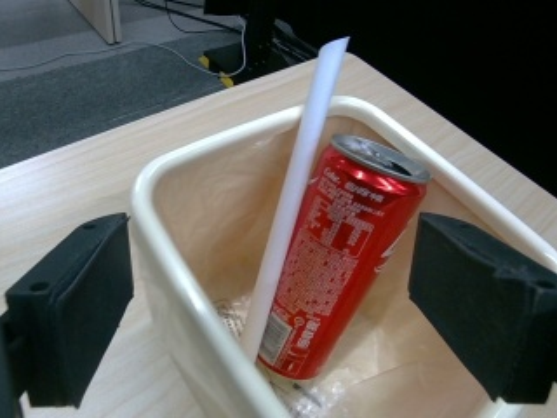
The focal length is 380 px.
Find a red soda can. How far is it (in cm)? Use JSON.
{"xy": [364, 192], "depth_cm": 17.8}
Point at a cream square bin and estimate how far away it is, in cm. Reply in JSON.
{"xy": [206, 188], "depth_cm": 20.1}
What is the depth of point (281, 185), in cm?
24.3
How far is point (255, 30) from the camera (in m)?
1.49
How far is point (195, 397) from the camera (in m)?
0.25
